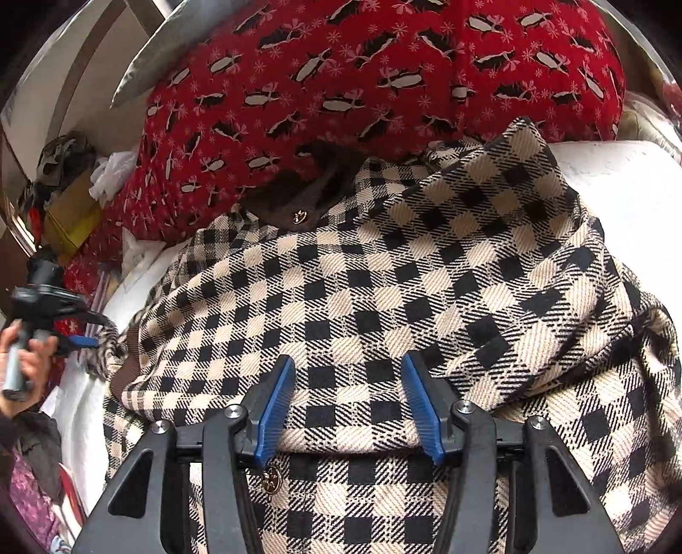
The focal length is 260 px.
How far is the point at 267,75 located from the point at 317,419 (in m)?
0.322

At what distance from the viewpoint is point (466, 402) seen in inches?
2.94

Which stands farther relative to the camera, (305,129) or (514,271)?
(305,129)

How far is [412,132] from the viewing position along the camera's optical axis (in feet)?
0.781

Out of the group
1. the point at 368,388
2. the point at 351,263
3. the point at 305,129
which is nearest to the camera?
the point at 368,388

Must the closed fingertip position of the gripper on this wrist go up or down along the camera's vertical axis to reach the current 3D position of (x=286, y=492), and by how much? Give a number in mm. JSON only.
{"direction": "down", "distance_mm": 55}

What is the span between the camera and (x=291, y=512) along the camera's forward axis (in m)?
0.084

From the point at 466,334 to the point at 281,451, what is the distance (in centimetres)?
9.8

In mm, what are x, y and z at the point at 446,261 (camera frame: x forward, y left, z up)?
(131, -55, 15)

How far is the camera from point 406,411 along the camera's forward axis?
94 mm

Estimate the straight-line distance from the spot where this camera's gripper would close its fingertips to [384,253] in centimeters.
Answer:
6.5

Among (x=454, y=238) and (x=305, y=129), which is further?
(x=305, y=129)

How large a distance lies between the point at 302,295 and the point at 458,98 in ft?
0.807

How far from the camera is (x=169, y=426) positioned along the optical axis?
64mm

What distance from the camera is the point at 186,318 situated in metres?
0.183

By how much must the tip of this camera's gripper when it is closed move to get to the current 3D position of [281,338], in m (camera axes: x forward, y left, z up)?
(0.009, 0.034, 0.010)

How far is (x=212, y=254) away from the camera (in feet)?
0.741

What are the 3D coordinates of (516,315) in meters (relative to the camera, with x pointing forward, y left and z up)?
(0.092, -0.073, -0.011)

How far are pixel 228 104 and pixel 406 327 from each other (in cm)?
32.3

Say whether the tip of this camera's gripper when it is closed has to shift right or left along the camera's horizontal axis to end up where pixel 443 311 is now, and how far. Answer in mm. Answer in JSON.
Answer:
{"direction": "right", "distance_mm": 46}

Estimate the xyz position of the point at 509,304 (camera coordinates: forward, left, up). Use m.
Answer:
(0.100, -0.074, -0.006)

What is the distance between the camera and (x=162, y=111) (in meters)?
0.246

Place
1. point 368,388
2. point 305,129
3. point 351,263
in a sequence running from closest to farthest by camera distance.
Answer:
1. point 368,388
2. point 351,263
3. point 305,129

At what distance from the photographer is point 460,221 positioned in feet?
0.427

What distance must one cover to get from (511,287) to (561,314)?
3.4cm

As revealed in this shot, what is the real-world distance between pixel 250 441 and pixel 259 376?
62 mm
